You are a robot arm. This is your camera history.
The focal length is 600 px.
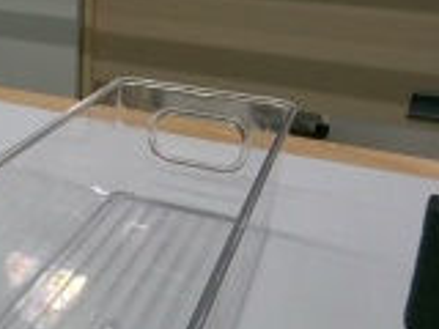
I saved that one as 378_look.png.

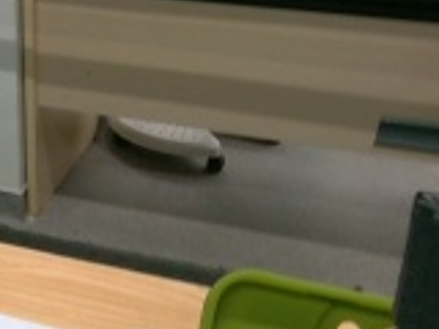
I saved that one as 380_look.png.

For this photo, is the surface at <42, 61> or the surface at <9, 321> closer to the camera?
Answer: surface at <9, 321>
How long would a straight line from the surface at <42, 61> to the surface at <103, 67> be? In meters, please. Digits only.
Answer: 0.15
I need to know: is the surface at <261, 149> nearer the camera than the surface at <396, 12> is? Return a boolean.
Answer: false
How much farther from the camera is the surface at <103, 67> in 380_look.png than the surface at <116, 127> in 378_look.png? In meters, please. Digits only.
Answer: 1.01
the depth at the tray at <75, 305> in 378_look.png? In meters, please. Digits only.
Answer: 0.26
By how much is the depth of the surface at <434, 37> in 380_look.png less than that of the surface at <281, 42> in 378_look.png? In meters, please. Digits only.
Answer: 0.21
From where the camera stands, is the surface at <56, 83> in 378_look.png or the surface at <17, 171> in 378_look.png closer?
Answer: surface at <17, 171> in 378_look.png
